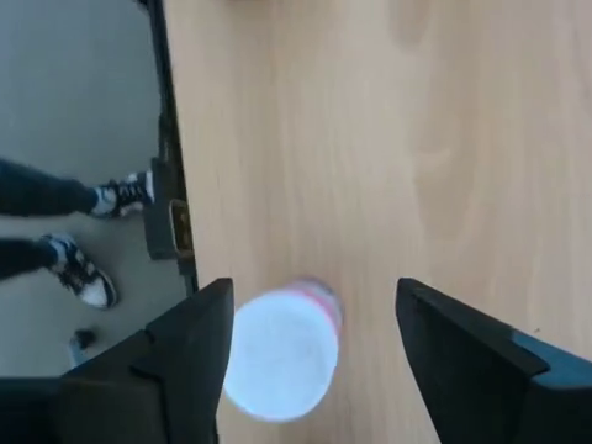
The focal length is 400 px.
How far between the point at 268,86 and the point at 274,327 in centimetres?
13.2

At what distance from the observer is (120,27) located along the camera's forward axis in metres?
1.295

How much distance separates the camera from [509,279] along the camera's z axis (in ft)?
0.598

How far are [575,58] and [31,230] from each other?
147.0 cm

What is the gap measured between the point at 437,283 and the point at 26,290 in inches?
57.35

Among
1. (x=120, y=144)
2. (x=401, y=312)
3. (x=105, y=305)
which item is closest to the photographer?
(x=401, y=312)

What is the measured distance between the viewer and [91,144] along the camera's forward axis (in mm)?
1293

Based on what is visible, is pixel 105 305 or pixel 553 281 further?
pixel 105 305

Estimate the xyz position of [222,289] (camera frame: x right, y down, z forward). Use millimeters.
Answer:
(-18, 16, 95)

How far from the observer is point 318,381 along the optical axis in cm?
11.5

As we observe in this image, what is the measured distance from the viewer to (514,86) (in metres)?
0.185

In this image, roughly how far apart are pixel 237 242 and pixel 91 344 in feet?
4.091

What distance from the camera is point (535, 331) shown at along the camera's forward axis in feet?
0.591

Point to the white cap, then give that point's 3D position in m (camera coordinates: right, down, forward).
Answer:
(284,358), at (-0.004, 0.041, 0.118)

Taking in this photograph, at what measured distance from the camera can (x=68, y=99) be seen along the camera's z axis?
1.315m

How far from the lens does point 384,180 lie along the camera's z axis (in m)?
0.193

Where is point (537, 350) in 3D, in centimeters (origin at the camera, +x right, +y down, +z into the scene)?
(4.0, 2.1, 6.7)

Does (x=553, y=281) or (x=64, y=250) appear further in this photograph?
(x=64, y=250)
